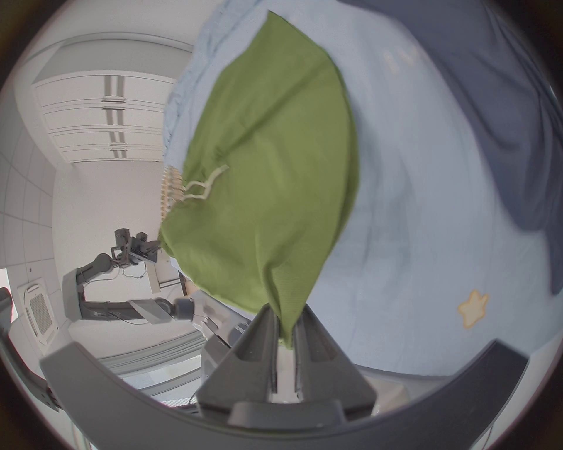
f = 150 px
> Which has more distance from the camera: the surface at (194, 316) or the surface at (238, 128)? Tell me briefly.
The surface at (194, 316), by depth.
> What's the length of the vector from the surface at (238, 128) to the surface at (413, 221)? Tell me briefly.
approx 10.3 inches
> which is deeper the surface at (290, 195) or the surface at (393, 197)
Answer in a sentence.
It would be the surface at (290, 195).
